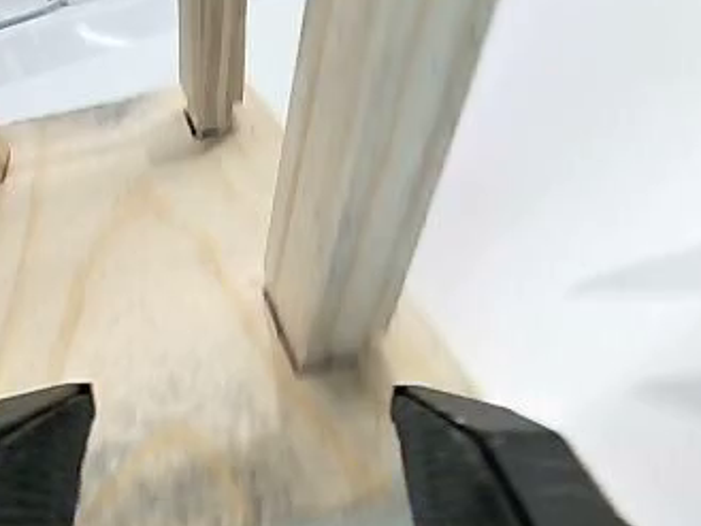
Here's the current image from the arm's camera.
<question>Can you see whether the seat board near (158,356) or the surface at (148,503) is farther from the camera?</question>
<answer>the seat board near (158,356)</answer>
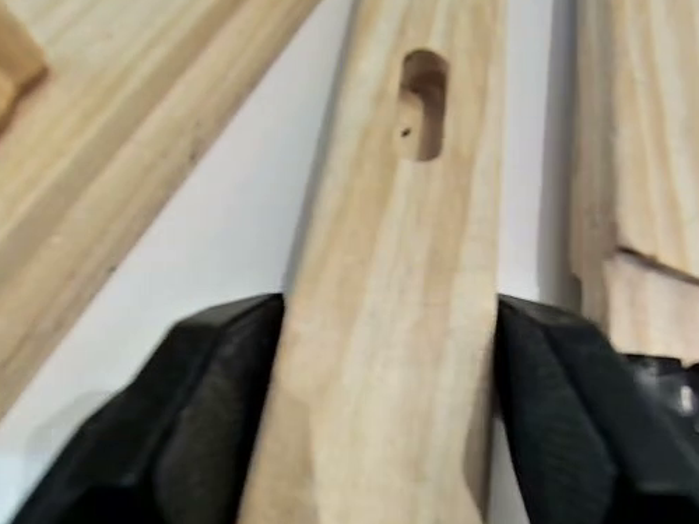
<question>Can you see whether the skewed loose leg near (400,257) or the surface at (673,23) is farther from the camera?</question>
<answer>the surface at (673,23)</answer>
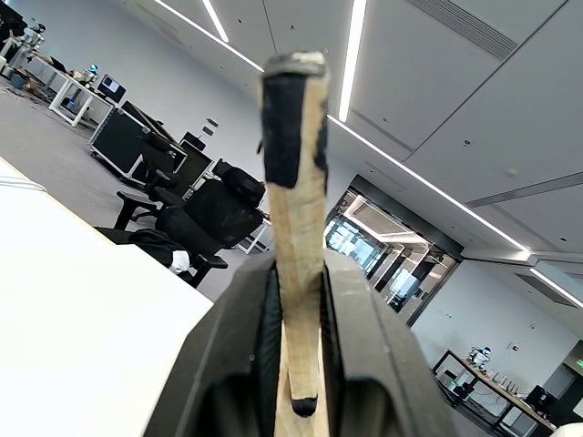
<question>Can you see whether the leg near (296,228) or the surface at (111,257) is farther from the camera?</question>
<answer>the surface at (111,257)</answer>
